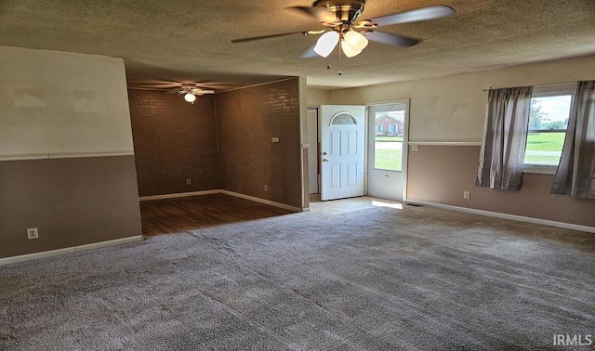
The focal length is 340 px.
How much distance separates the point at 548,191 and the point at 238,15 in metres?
4.52

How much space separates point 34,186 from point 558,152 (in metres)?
6.25

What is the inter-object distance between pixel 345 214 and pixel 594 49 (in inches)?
142

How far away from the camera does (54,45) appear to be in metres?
3.24

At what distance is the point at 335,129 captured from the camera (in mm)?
6457

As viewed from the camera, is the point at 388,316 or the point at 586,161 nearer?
the point at 388,316

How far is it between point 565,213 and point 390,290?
10.5 feet

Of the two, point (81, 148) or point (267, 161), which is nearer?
point (81, 148)

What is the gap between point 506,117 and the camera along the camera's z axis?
4715 mm

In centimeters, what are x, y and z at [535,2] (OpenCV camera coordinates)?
(156, -114, 222)

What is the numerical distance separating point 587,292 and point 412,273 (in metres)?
1.31

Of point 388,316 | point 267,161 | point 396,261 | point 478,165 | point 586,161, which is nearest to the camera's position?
point 388,316

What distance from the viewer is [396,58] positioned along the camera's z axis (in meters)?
3.97

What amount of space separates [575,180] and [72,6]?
5395 millimetres

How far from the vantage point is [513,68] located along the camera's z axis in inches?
184

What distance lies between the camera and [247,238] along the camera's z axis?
167 inches

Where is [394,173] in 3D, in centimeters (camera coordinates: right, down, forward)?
(187, -4, 650)

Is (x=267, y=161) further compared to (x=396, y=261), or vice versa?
(x=267, y=161)

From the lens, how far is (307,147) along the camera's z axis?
5582 millimetres

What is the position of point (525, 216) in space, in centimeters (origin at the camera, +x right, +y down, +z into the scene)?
(322, 58, 476)

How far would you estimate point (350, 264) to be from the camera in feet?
10.9

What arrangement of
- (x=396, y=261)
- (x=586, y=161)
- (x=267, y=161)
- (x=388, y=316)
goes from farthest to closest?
(x=267, y=161) → (x=586, y=161) → (x=396, y=261) → (x=388, y=316)

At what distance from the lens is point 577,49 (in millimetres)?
3645
